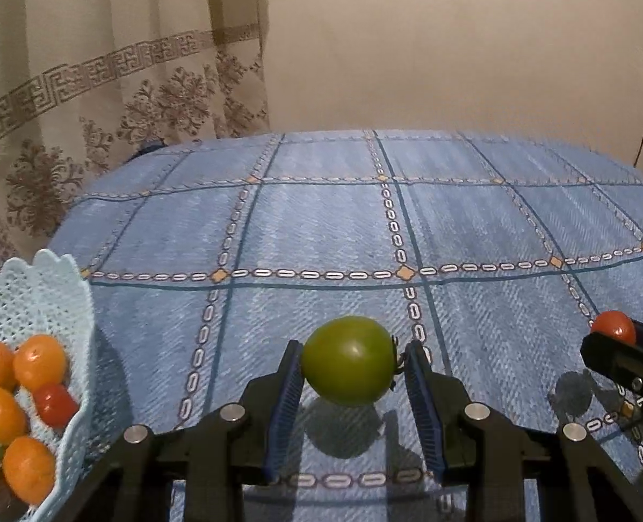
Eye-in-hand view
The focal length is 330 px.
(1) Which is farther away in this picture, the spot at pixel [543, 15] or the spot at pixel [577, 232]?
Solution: spot at pixel [543, 15]
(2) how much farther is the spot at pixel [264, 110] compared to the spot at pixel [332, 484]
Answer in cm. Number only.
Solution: 85.9
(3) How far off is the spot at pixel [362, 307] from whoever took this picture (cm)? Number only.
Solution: 20.0
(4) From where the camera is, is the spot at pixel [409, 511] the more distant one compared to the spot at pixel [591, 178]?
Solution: no
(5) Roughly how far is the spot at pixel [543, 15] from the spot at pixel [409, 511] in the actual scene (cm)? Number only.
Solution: 125.7
